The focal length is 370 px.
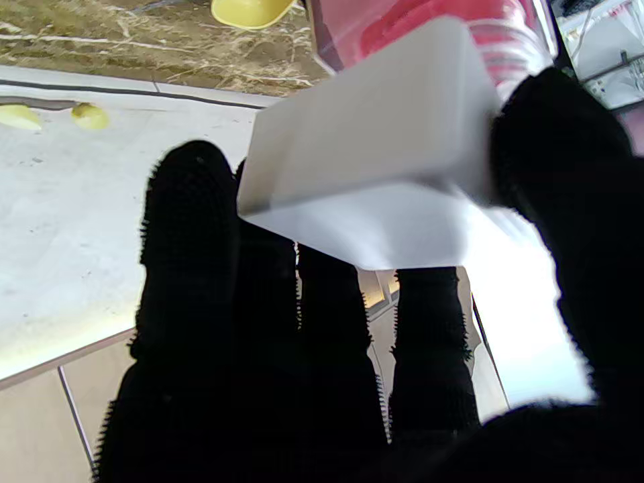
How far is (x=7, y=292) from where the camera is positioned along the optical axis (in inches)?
14.17

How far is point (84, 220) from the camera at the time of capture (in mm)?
433

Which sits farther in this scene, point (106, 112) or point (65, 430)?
point (106, 112)

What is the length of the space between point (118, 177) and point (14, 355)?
0.230 metres

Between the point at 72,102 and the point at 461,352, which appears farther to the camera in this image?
the point at 72,102

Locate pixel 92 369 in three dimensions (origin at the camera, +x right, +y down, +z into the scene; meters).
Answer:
(-0.230, 0.129, 0.385)

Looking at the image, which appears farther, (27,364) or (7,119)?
(7,119)

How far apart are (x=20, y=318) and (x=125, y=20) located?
342mm

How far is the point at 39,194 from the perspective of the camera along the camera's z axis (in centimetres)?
41.9

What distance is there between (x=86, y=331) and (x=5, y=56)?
33.6 cm

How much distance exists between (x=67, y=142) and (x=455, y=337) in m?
0.515

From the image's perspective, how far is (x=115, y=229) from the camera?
450mm

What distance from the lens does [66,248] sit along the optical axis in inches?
16.09

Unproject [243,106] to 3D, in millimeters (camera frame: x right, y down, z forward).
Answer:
(-143, -249, 686)

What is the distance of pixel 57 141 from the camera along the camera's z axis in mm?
459

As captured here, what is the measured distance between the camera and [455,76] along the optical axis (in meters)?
0.076

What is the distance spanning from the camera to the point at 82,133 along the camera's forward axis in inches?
18.97
